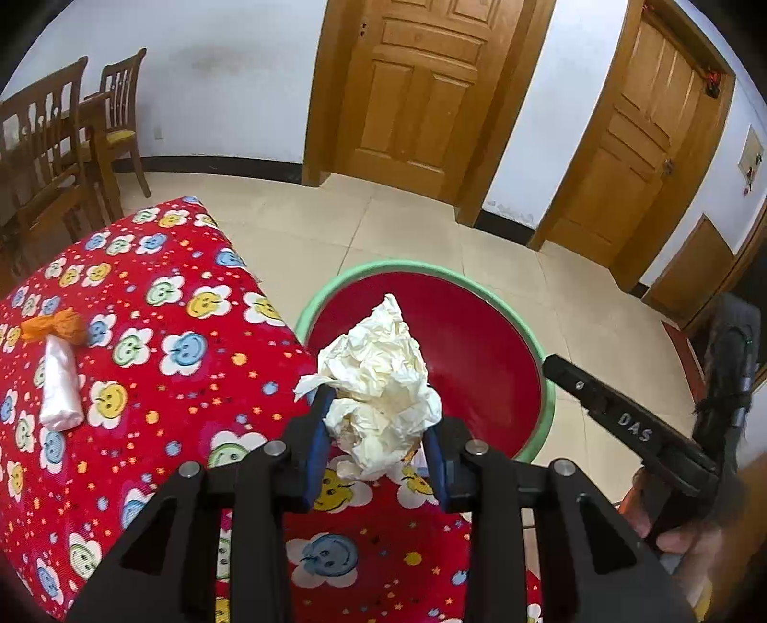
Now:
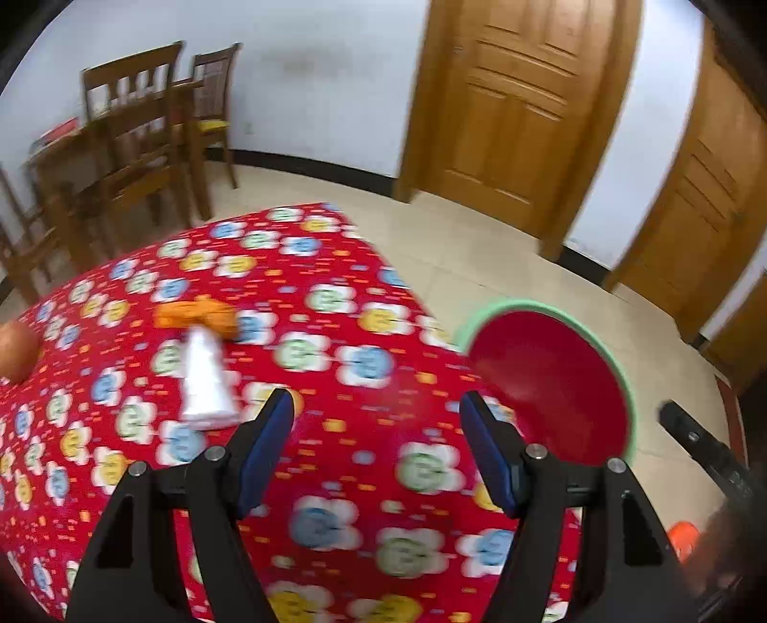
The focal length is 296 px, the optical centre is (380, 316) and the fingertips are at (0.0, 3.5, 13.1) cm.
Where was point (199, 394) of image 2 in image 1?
[49, 399]
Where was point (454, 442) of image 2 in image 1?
[263, 428]
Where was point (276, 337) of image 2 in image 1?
[113, 336]
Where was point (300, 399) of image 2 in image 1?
[124, 393]
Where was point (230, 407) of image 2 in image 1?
[75, 407]
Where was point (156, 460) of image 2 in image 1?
[39, 465]
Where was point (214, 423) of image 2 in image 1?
[61, 423]
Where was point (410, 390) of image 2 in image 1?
[220, 373]
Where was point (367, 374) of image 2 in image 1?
[182, 362]
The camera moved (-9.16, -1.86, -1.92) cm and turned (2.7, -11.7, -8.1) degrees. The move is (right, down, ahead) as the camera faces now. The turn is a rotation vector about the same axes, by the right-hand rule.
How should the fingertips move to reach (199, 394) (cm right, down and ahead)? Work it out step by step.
Same point in image 1: (49, 399)
Lens distortion: too large to triangulate
Depth by eye ≈ 15.1 cm
Right of the camera ≈ -11.0 cm
Down from the camera ≈ 4.8 cm
From the fingertips = (right, down, depth) - fingertips = (-11.0, 4.8, 15.1) - (0.0, 3.5, 13.1) = (-11.0, 1.3, 2.0) cm
If I closed now, would that point be between the fingertips? no
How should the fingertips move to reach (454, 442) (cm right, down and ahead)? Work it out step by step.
Same point in image 1: (263, 428)
Lens distortion: too large to triangulate
Depth by eye ≈ 17.8 cm
Right of the camera ≈ 4.9 cm
Down from the camera ≈ 8.3 cm
From the fingertips = (right, down, depth) - fingertips = (4.9, 8.3, 17.8) - (0.0, 3.5, 13.1) = (4.9, 4.8, 4.7) cm
If I closed now, would that point be between the fingertips? no
